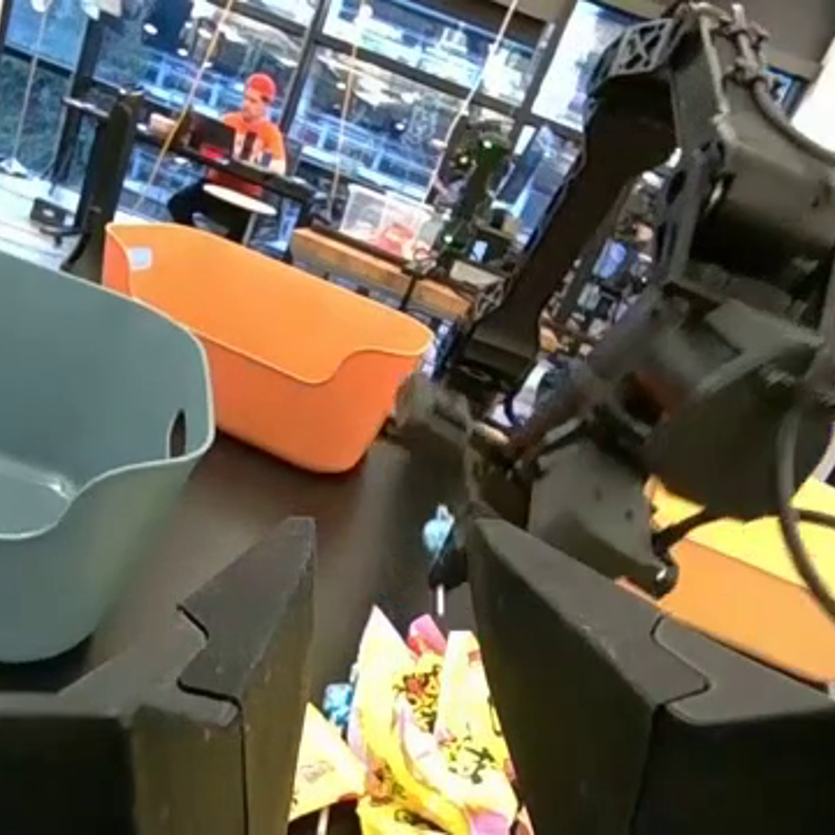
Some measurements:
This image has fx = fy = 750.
sideways and up-down gripper shift to the yellow packet seen at (330, 768) (centimeters): left: 0.8, down: 17.9
the yellow packet seen at (330, 768) depth along approach from the fingertips (centimeters): 14.1
